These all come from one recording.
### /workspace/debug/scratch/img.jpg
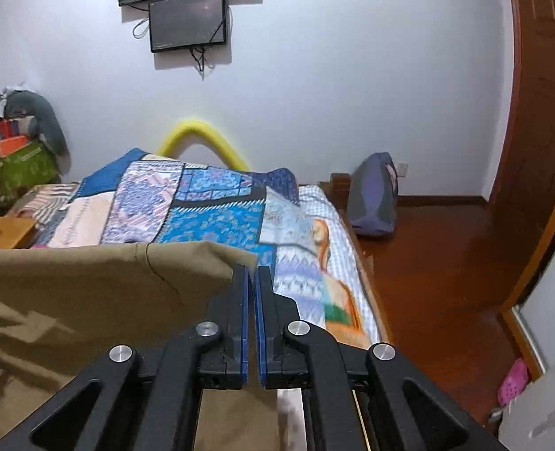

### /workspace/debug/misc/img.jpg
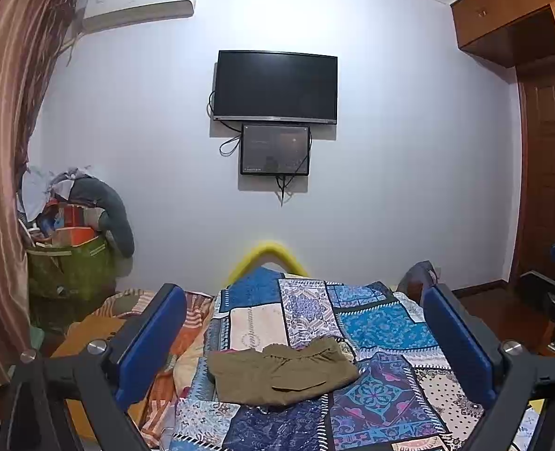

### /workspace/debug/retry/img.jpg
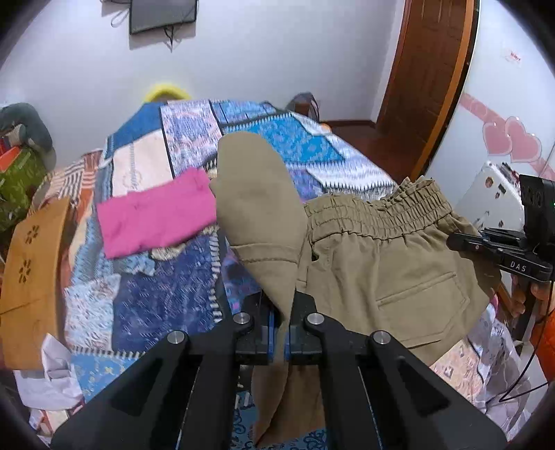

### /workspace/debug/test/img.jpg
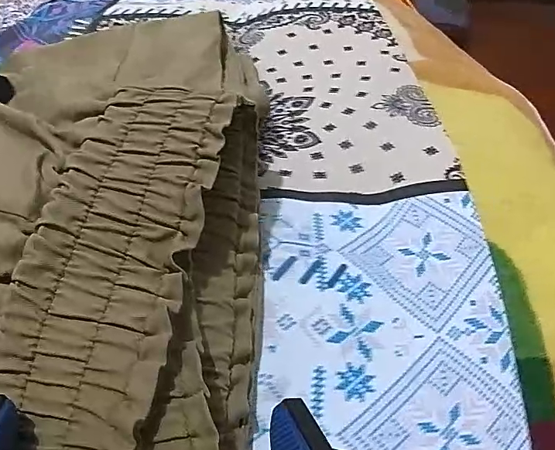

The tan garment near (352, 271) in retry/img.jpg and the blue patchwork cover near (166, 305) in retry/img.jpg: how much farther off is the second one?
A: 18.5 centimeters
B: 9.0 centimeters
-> B
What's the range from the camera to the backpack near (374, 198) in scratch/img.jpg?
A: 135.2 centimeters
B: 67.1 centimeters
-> A
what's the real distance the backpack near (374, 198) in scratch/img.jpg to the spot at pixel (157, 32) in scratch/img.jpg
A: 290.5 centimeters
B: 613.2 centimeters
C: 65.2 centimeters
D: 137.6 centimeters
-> D
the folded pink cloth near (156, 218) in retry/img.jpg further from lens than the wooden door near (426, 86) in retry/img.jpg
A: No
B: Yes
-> A
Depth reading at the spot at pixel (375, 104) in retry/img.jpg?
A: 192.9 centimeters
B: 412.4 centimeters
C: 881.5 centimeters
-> A
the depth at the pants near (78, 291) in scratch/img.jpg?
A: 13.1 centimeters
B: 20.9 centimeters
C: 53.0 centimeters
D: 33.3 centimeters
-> A
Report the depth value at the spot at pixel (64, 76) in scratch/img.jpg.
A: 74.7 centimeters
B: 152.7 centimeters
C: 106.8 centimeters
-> C
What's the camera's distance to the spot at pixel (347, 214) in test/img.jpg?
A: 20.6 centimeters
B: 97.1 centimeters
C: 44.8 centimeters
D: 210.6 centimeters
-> A
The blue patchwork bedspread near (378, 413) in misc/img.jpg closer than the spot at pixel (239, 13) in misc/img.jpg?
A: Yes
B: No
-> A
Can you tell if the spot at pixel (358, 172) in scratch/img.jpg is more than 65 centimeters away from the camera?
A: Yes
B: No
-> A
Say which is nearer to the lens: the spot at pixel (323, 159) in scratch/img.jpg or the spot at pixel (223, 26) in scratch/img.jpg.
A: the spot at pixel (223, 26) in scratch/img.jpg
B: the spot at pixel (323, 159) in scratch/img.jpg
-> A
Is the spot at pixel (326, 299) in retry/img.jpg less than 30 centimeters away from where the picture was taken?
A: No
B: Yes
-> B
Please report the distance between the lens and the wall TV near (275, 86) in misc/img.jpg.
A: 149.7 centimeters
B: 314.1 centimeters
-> A
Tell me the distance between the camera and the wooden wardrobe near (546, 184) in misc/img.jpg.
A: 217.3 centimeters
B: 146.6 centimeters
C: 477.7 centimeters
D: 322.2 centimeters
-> B
